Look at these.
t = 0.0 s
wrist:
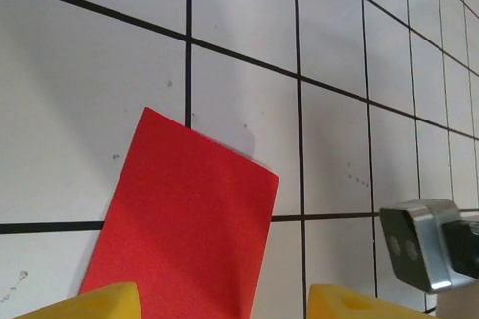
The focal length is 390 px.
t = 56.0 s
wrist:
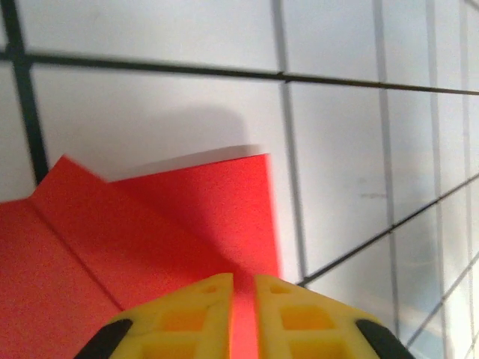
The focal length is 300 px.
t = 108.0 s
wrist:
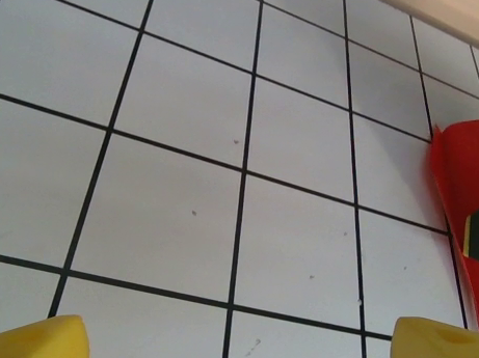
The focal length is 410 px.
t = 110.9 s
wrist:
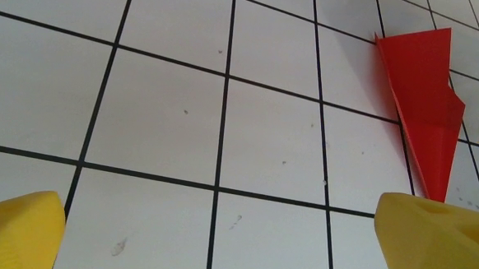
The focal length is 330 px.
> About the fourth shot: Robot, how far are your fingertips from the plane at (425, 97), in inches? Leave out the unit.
13.3
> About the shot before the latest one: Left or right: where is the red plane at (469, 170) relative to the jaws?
right
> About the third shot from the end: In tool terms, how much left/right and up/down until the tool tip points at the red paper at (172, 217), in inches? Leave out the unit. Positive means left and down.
(+0.9, -0.7)
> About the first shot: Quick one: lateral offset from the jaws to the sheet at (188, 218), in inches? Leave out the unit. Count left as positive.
+0.7
